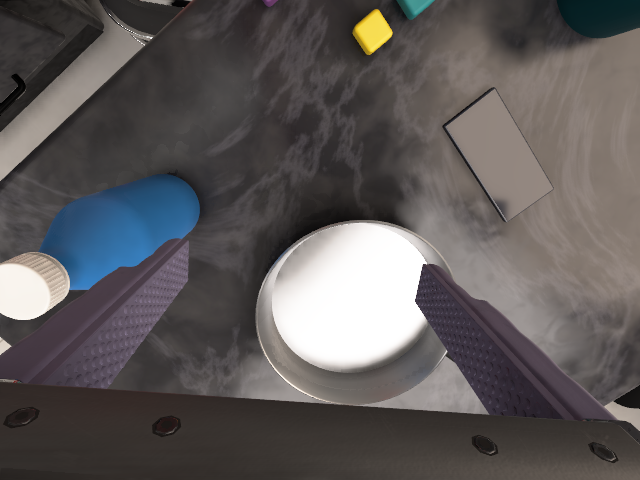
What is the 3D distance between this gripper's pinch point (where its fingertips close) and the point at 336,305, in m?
0.237

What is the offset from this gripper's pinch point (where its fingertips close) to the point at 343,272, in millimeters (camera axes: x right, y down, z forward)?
(35, 19, 216)

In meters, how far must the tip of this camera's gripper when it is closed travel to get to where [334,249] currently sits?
0.209

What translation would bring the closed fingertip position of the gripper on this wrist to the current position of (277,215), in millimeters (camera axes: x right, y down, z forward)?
(-39, -45, 199)

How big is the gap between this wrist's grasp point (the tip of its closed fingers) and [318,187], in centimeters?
20.6

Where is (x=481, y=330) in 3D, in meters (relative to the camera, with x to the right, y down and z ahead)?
(0.061, 0.034, 0.141)

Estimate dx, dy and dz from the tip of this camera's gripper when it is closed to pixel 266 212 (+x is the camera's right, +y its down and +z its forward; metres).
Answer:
(-0.051, -0.048, 0.197)

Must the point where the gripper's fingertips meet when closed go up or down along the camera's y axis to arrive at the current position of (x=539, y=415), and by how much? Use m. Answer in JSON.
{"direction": "down", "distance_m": 0.032}

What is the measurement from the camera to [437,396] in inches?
19.08

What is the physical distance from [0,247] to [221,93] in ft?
0.968

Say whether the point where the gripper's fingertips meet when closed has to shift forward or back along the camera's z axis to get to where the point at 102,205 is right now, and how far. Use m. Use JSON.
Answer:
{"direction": "forward", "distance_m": 0.042}

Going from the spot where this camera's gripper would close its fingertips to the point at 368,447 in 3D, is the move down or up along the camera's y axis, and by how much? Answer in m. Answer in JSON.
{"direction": "down", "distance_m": 0.019}

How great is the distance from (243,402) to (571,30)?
1.513 feet

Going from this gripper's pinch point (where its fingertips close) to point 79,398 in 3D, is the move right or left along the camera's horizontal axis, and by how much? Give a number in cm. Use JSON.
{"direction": "left", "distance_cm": 3.7}

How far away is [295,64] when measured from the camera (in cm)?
36.4

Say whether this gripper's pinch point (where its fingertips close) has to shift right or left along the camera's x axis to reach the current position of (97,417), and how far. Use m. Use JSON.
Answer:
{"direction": "left", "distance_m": 0.031}

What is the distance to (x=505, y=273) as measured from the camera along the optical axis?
1.438ft

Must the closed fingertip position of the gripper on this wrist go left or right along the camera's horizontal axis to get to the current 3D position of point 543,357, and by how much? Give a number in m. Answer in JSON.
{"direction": "right", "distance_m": 0.083}

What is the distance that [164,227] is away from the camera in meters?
0.295

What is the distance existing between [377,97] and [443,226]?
0.159 meters
